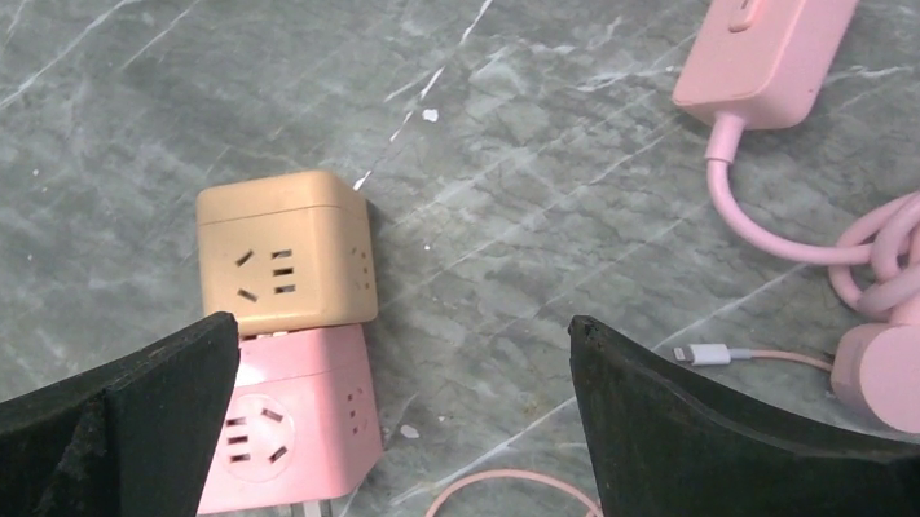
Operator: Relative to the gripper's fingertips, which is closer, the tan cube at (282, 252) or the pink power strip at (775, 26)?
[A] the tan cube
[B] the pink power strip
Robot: [A] the tan cube
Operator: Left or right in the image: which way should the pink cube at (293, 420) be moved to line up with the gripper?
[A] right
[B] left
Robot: [A] right
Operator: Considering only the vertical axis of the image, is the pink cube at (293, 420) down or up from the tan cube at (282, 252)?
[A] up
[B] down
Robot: [B] down
